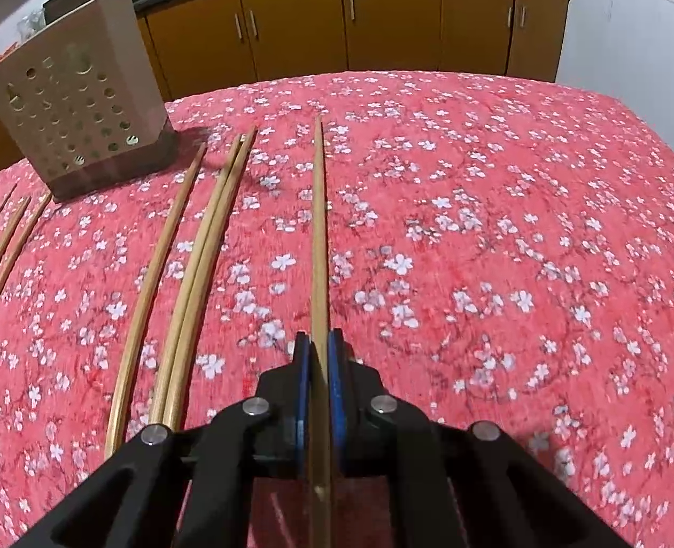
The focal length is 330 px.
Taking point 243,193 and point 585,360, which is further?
point 243,193

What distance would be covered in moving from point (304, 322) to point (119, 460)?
0.317ft

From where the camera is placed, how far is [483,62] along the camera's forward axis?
120.9 centimetres

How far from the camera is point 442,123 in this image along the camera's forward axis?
237 millimetres

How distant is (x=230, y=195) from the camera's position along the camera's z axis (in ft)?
0.619

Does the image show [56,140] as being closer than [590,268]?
No

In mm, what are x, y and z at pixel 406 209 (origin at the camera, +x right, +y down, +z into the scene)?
(39, -36, 178)

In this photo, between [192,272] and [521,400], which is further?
[192,272]

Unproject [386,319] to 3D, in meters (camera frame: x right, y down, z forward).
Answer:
(0.021, 0.020, 0.139)

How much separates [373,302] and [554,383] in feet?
0.298

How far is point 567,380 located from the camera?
4.48 inches

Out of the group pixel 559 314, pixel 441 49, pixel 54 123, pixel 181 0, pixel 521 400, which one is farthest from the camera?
pixel 441 49

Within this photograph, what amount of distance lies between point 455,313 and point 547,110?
11.17 inches

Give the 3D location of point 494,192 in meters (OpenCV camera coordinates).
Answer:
(0.099, -0.049, 0.185)

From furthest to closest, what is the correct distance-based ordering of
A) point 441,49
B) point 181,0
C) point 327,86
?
point 441,49, point 181,0, point 327,86

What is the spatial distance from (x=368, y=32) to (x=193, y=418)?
4.659 feet

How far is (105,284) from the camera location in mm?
157

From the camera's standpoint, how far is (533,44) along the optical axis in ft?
3.646

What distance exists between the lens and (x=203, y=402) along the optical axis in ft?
0.393

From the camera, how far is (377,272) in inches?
6.08

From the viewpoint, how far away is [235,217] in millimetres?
182

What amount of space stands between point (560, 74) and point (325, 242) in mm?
1927

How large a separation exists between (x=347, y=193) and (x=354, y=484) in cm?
15.0
